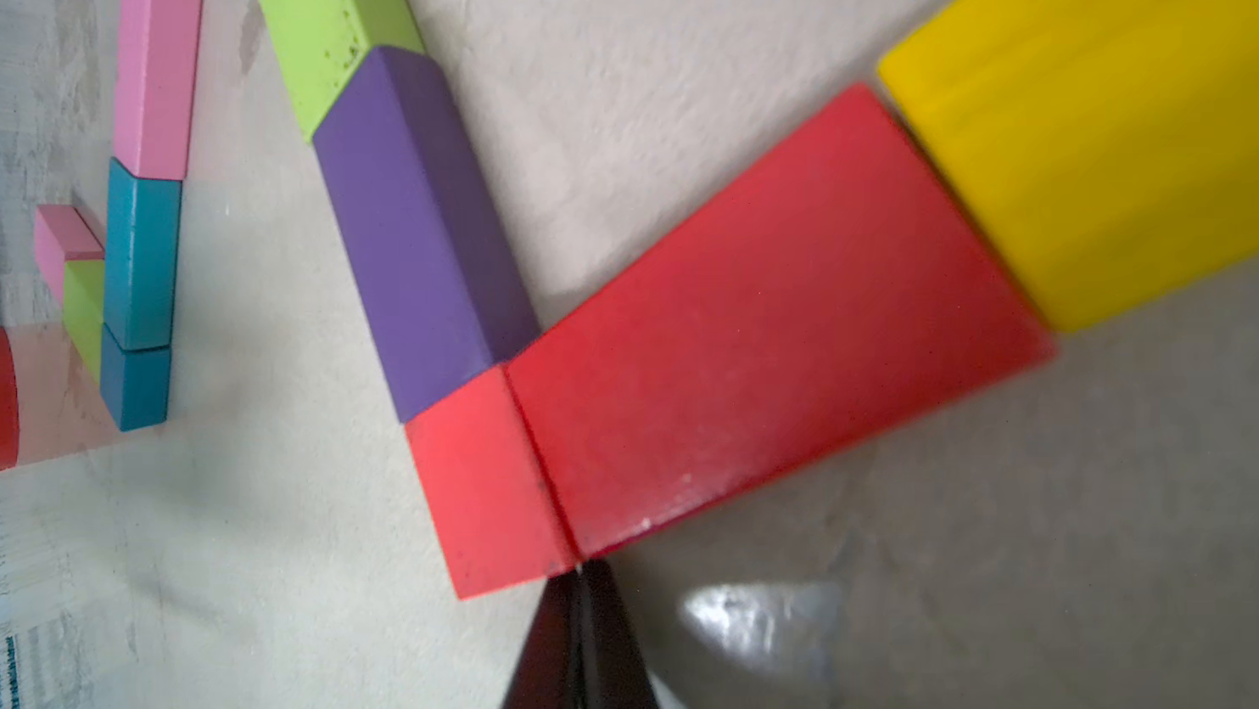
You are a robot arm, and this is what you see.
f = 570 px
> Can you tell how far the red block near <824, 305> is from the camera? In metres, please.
Approximately 0.062 metres.
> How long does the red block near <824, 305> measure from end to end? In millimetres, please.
Approximately 61 millimetres.
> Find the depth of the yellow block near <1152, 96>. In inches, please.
Approximately 1.9 inches.
